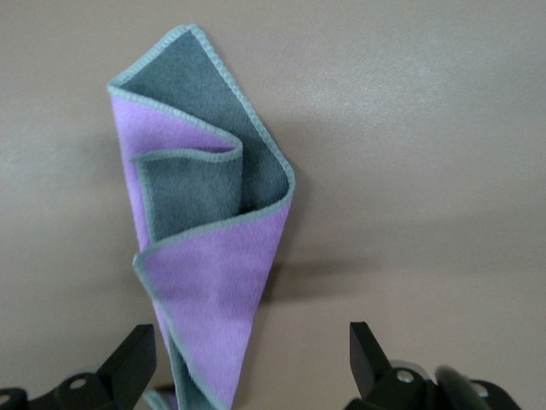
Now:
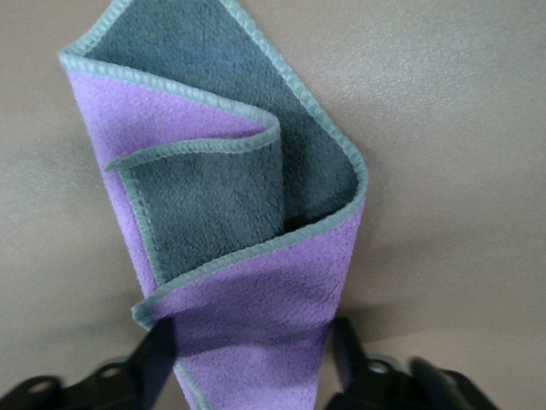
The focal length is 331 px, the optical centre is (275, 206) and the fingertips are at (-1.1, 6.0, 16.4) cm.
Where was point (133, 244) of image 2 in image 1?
[137, 213]
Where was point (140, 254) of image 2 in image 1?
[141, 221]
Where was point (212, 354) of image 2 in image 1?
[183, 294]
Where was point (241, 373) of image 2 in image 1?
[201, 309]
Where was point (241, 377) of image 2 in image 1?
[201, 312]
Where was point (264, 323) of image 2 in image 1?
[220, 274]
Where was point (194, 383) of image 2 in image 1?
[167, 314]
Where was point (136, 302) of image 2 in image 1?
[134, 257]
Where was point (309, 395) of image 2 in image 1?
[245, 328]
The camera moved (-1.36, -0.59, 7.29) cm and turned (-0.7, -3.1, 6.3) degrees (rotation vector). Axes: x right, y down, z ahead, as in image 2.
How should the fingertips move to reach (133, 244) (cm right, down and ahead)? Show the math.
In image 1: (137, 213)
Lens distortion: small
Corrected for the turn = (137, 213) rotated by (0.7, 3.1, -6.3) degrees = (159, 223)
Shift in x = 159 − 133 = 26 px
Pixels from centre = 159 − 275 = -116 px
Depth = (focal length × move right − pixels from centre × move ahead) ÷ shift = (331 × (-1.36) − (-116) × 7.29) ÷ 26 = (-450.16 − (-845.64)) ÷ 26 = 395.48 ÷ 26 = 15.2 cm
Right of the camera = (x − centre x) × depth ÷ focal length = (133 − 275) × 15.2 ÷ 331 = -6.5 cm
Down from the camera = (y − centre y) × depth ÷ focal length = (244 − 206) × 15.2 ÷ 331 = 1.7 cm
Offset = (right, down, depth) − fingertips = (-6.5, 1.7, 15.2) − (-1.1, 6.0, 16.4) = (-5.4, -4.3, -1.2) cm
Would the fingertips close on that exact spot? no
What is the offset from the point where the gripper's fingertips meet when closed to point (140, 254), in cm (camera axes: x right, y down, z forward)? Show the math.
In image 1: (141, 221)
Lens distortion: small
Corrected for the turn = (141, 221) rotated by (0.7, 3.1, -6.3) degrees = (164, 230)
Shift in x = 164 − 140 = 24 px
Pixels from centre = 164 − 275 = -111 px
Depth = (focal length × move right − pixels from centre × move ahead) ÷ shift = (331 × (-1.36) − (-111) × 7.29) ÷ 24 = (-450.16 − (-809.19)) ÷ 24 = 359.03 ÷ 24 = 15.0 cm
Right of the camera = (x − centre x) × depth ÷ focal length = (140 − 275) × 15.0 ÷ 331 = -6.1 cm
Down from the camera = (y − centre y) × depth ÷ focal length = (254 − 206) × 15.0 ÷ 331 = 2.2 cm
Offset = (right, down, depth) − fingertips = (-6.1, 2.2, 15.0) − (-1.1, 6.0, 16.4) = (-5.0, -3.8, -1.4) cm
Would the fingertips close on that exact spot? no
